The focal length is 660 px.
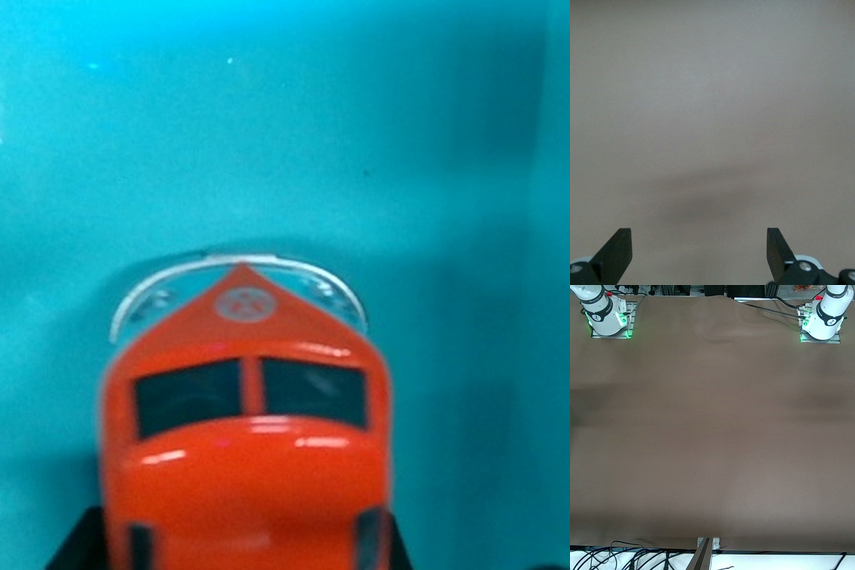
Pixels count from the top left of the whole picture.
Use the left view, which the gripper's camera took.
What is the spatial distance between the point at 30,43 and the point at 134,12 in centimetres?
1.9

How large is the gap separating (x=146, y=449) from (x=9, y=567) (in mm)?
86

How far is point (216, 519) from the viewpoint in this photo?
0.100 metres

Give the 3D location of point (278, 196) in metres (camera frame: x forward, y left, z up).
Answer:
(0.137, 0.001, 0.018)

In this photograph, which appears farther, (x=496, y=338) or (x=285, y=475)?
(x=496, y=338)

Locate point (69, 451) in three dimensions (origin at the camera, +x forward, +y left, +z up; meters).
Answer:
(0.148, 0.048, -0.037)

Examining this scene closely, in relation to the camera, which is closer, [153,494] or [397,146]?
[153,494]

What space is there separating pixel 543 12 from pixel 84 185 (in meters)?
0.099

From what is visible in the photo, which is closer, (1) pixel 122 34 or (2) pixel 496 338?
(1) pixel 122 34

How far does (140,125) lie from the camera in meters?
0.127

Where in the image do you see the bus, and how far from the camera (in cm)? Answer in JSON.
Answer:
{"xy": [245, 485], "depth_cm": 9.9}

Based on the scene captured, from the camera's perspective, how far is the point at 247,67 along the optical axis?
12.7 centimetres

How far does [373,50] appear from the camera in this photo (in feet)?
0.430

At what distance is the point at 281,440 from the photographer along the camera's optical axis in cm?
9.8

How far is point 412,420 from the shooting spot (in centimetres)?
16.4

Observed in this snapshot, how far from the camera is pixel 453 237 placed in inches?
5.85

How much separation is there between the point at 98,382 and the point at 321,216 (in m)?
0.059

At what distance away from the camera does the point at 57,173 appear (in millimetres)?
127
